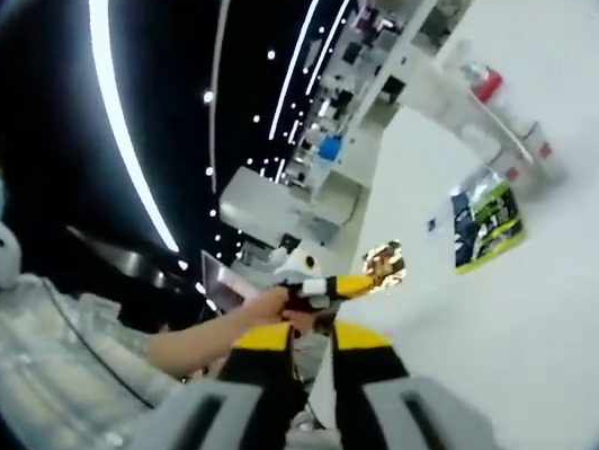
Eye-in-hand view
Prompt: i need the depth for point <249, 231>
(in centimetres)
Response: Depth: 508.5 cm.

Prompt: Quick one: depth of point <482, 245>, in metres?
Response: 0.226 m.

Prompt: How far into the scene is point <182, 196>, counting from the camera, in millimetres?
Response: I'd estimate 3832 mm.

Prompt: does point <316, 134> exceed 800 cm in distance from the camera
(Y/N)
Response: N

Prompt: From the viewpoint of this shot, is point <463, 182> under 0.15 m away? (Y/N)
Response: N

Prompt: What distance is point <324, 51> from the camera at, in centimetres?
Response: Approximately 475.4 cm.

